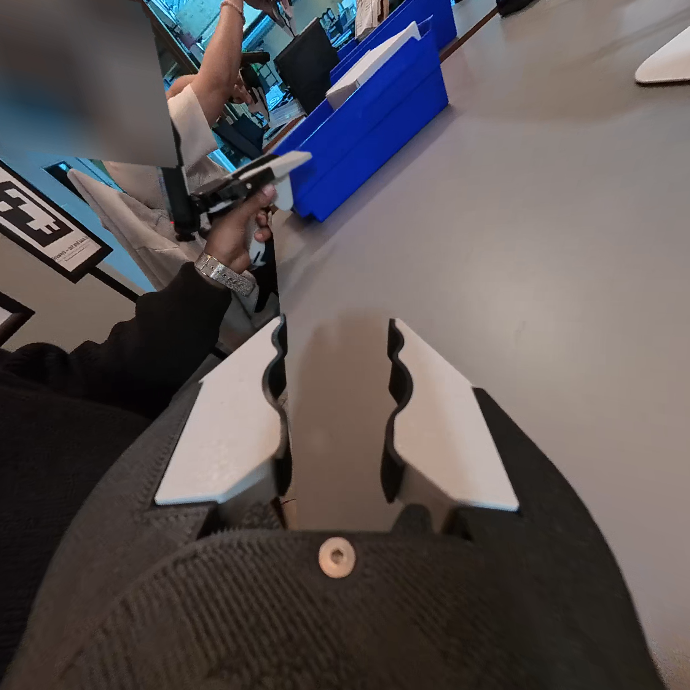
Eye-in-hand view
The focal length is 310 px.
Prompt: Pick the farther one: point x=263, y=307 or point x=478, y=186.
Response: point x=263, y=307

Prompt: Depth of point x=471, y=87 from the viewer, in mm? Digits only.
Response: 460

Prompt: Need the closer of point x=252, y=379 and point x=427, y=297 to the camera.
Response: point x=252, y=379

